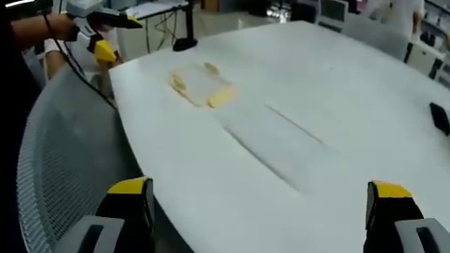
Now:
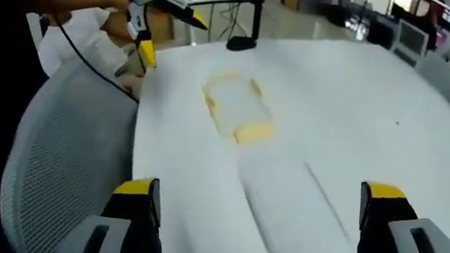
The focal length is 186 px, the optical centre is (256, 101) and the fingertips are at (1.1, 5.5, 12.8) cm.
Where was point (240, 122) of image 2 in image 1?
[210, 93]
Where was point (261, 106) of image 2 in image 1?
[221, 80]
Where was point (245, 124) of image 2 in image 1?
[215, 93]
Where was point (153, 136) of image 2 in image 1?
[140, 124]
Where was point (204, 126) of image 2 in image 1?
[178, 105]
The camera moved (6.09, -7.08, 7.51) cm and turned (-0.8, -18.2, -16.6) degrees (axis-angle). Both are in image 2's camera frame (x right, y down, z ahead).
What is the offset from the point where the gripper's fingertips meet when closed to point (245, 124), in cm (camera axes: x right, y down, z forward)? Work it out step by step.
Match in image 1: (215, 93)
Lens distortion: small
Without the rotation = (215, 93) rotated by (0.8, 18.2, 16.6) degrees = (278, 88)
Shift in y = 88 − 124 = -36 px
Pixels from centre = 88 − 101 = -13 px
Depth = (focal length × move down − pixels from centre × move ahead) ÷ shift = (186 × (-7.08) − (-13) × 7.51) ÷ (-36) = (-1316.88 − (-97.63)) ÷ (-36) = -1219.25 ÷ (-36) = 33.9 cm
Right of the camera = (x − centre x) × depth ÷ focal length = (245 − 256) × 33.9 ÷ 186 = -2.0 cm
Down from the camera = (y − centre y) × depth ÷ focal length = (124 − 101) × 33.9 ÷ 186 = 4.2 cm
Offset = (right, down, depth) − fingertips = (-2.0, 4.2, 33.9) − (1.1, 5.5, 12.8) = (-3.1, -1.3, 21.1) cm
Between the fingers? no
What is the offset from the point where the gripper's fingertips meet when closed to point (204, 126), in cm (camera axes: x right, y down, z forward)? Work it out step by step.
Match in image 1: (178, 105)
Lens distortion: small
Without the rotation = (178, 105) rotated by (0.8, 18.2, 16.6) degrees = (243, 90)
Shift in x = 243 − 204 = 39 px
Pixels from centre = 243 − 256 = -13 px
Depth = (focal length × move right − pixels from centre × move ahead) ÷ shift = (186 × 6.09 − (-13) × 7.51) ÷ 39 = (1132.74 − (-97.63)) ÷ 39 = 1230.37 ÷ 39 = 31.5 cm
Right of the camera ≈ -9.3 cm
Down from the camera ≈ 4.4 cm
Offset = (right, down, depth) − fingertips = (-9.3, 4.4, 31.5) − (1.1, 5.5, 12.8) = (-10.4, -1.1, 18.7) cm
Between the fingers? no
